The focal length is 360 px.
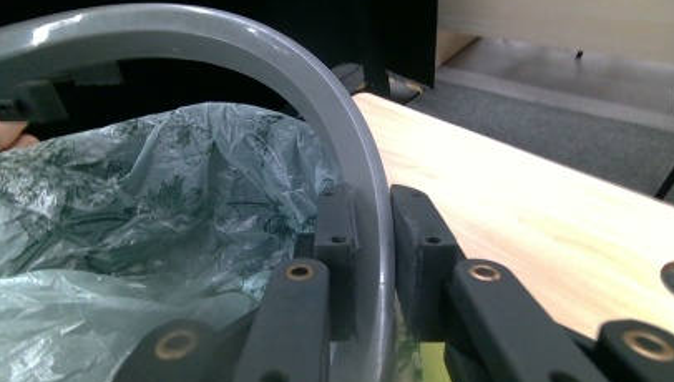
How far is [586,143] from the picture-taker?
4.381 feet

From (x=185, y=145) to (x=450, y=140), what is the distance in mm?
428

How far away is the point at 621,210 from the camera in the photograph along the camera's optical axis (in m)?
0.402

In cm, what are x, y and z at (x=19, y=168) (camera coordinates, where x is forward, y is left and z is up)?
(20.8, 18.4, 1.3)

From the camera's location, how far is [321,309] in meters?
0.060

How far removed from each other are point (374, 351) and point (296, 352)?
42 millimetres

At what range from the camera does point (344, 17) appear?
1.693m

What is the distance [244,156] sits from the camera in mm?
208

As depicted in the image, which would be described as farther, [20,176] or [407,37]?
[407,37]

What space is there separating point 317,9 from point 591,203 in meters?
1.482

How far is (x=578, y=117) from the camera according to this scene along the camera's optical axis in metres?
1.447

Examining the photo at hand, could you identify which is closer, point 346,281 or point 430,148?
point 346,281

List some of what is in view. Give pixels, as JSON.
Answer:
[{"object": "ring", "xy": [238, 44]}]

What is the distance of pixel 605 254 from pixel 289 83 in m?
0.393

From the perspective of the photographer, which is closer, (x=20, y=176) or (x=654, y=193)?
(x=20, y=176)

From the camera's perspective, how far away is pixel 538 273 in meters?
0.373

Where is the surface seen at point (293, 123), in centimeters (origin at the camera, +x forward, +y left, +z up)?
(18.6, 2.3, 3.5)

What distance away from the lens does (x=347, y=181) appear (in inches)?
4.55
